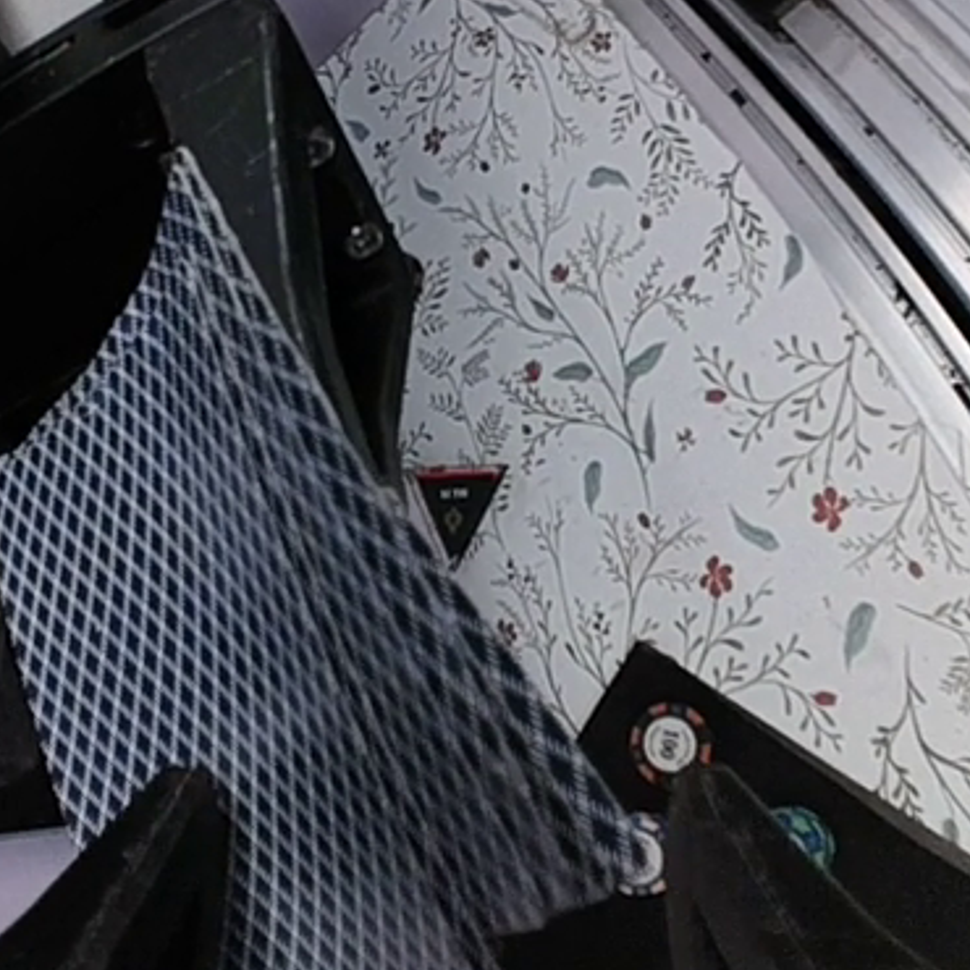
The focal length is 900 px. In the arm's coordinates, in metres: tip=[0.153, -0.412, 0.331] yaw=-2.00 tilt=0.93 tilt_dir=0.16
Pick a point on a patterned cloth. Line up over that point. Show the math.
Patterned cloth: at (224, 604)
Going straight down, the gripper lands at: (444, 811)
Offset right in the picture ~ -0.008 m
Offset up in the picture ~ 0.024 m
Picture right, in the arm's axes = (cos(yaw), sin(yaw)) = (cos(-2.00), sin(-2.00)) = (-0.416, -0.909)
Picture up, in the arm's axes = (-sin(yaw), cos(yaw)) = (0.909, -0.416)
Move = offset right * picture right + offset up * picture up = -0.008 * (-0.416, -0.909) + 0.024 * (0.909, -0.416) = (0.025, -0.003) m
Target = tip + move = (0.153, -0.412) + (0.025, -0.003) = (0.178, -0.415) m
Distance to move = sqrt(0.025**2 + (-0.003)**2) = 0.025 m
Lined up to begin with (within 0.02 m)? 0.025 >= 0.02, so no
